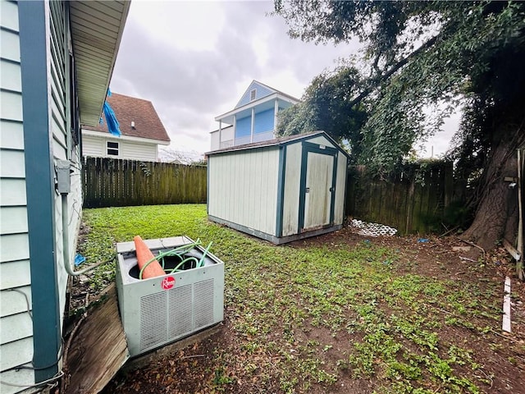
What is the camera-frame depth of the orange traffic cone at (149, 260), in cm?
184.6
